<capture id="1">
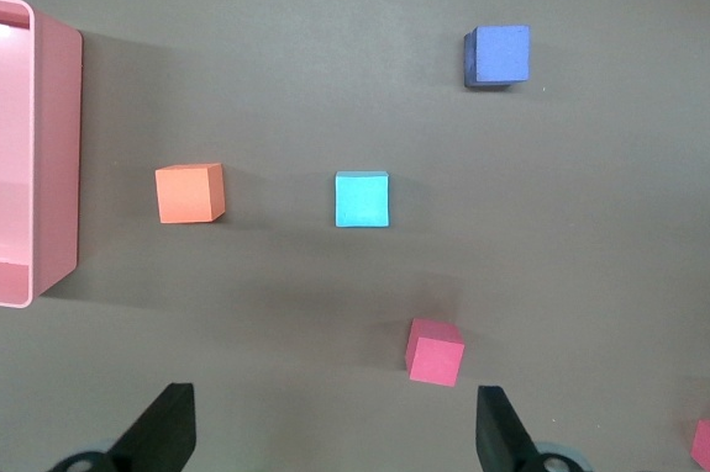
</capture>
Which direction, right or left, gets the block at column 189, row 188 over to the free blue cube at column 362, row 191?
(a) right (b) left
(a) right

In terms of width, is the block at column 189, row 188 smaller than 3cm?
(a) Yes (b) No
(b) No

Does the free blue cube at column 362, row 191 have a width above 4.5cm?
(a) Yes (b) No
(a) Yes

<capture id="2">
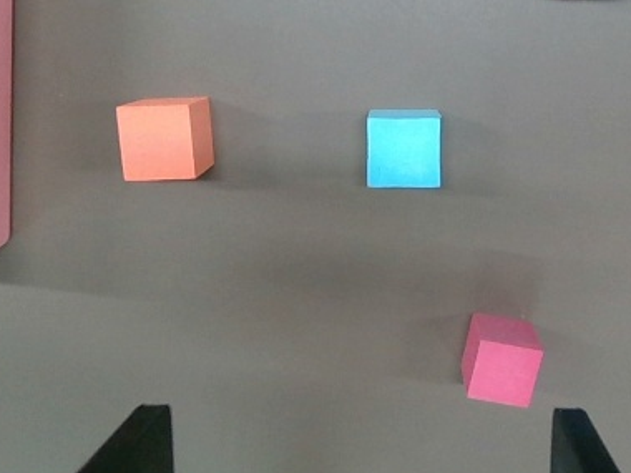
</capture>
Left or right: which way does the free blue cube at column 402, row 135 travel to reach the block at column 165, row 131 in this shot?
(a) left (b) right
(a) left

